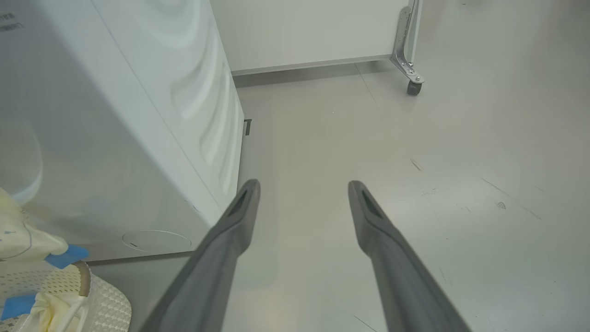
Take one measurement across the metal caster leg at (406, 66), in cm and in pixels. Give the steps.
True span ~ 27.2 cm
Endpoints: (399, 18), (411, 95)
Span in pixels = sqrt((411 - 399)**2 + (95 - 18)**2) = 78 px
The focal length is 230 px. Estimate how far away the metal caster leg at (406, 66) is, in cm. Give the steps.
Distance from the camera = focal length * true span / span in pixels = 230 * 27.2 / 78 = 80.2 cm
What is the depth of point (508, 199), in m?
0.492
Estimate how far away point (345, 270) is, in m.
0.432
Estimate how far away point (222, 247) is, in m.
0.073
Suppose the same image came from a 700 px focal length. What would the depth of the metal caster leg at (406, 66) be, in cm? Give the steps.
Distance from the camera = focal length * true span / span in pixels = 700 * 27.2 / 78 = 244.1 cm
